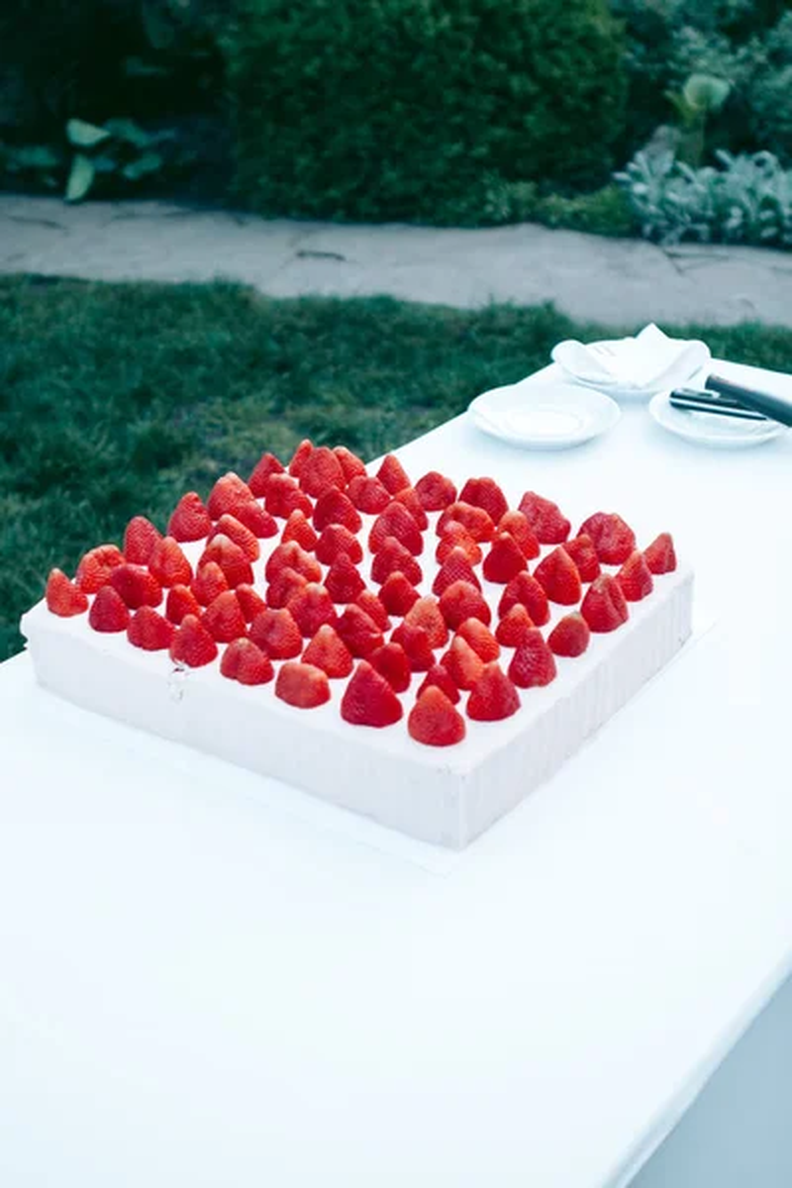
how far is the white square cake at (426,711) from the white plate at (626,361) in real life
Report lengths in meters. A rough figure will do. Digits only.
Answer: 0.8
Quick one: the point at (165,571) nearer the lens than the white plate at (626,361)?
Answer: Yes
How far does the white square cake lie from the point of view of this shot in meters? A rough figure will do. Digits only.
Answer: 1.6
